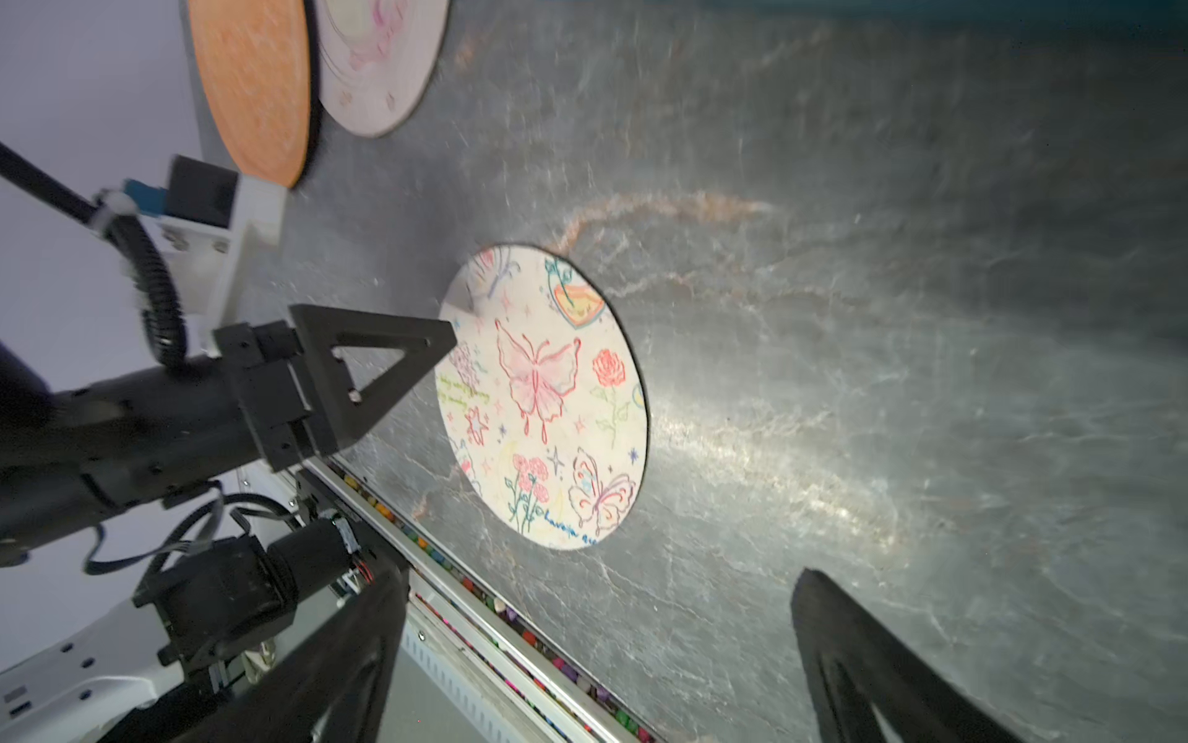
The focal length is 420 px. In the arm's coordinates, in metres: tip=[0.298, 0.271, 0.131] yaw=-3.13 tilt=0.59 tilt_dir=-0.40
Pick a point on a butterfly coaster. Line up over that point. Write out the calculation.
Butterfly coaster: pixel (542, 404)
Where the gripper would land: (730, 428)
Offset right in the picture ≈ -0.111 m
Offset up in the picture ≈ -0.010 m, ignoring height (the point only appears above the landing spot because of the viewpoint)
Picture right, in the arm's axes = (cos(yaw), sin(yaw)) = (cos(-3.13), sin(-3.13)) = (-1.000, -0.012)
Picture up, in the arm's axes = (-sin(yaw), cos(yaw)) = (0.012, -1.000)
Move = offset right × picture right + offset up × picture up = -0.111 × (-1.000, -0.012) + (-0.010) × (0.012, -1.000) = (0.111, 0.011) m
Goal = tip + move = (0.298, 0.271) + (0.111, 0.011) = (0.409, 0.282) m
Distance to move = √(0.111² + 0.011²) = 0.112 m
Lined up already (within 0.02 m)? 0.112 ≥ 0.02, so no
